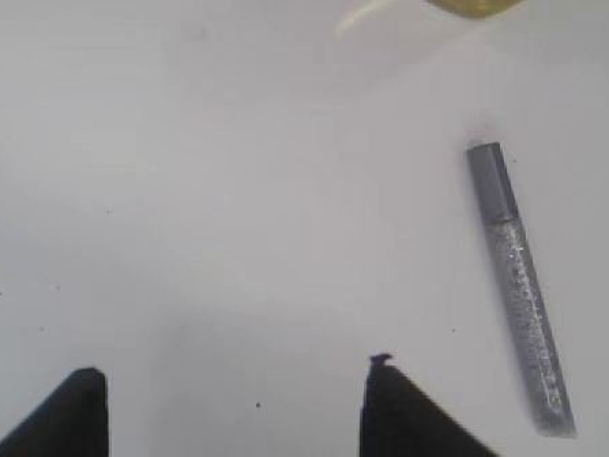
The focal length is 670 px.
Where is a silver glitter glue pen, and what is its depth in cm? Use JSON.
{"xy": [506, 236], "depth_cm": 27.6}
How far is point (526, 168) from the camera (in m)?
0.28
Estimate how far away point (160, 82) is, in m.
0.26
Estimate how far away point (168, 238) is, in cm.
26.3
